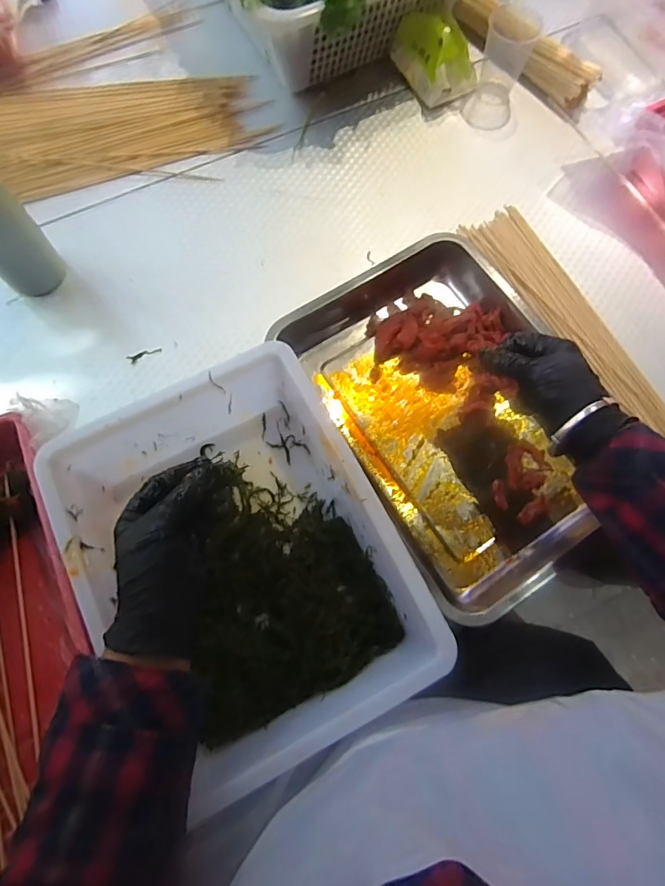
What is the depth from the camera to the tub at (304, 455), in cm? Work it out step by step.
Edges: (138, 401), (329, 746)
Real size across the view ≈ 35.0 cm
Apparent size = √((329 − 138)² + (746 − 401)²) = 394 px
Focal length ≈ 480 px
Depth = focal length × real size ÷ apparent size = 480 × 35.0 ÷ 394 = 42.6 cm
